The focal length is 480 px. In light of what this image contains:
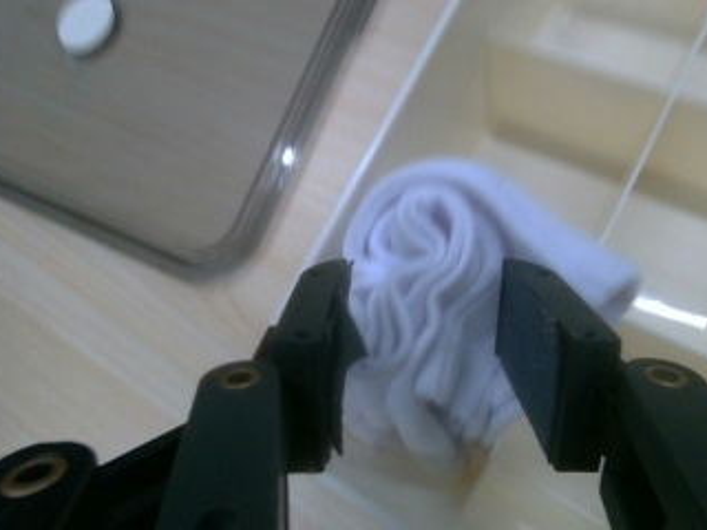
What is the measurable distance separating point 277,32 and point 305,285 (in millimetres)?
183

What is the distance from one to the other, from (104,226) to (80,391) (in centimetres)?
7.9

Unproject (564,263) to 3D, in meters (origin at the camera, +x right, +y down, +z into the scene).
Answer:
(0.045, 0.000, 0.099)

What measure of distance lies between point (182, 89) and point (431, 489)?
0.707 feet

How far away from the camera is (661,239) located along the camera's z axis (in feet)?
0.543

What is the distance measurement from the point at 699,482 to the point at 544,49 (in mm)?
131

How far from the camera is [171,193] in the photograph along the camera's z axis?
9.22 inches

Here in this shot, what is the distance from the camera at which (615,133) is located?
162 mm

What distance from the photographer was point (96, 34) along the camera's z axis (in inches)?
10.28

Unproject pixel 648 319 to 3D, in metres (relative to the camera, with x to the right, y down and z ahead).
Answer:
(0.104, 0.019, 0.163)

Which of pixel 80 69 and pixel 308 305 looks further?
pixel 80 69

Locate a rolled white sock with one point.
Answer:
[434, 288]

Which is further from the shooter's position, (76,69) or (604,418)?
(76,69)

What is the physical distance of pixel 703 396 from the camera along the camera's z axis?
6.0cm

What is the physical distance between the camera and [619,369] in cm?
6.8

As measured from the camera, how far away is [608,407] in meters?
0.069

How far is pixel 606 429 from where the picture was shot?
0.227 feet

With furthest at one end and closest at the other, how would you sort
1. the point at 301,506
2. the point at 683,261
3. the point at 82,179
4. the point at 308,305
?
the point at 82,179
the point at 301,506
the point at 683,261
the point at 308,305
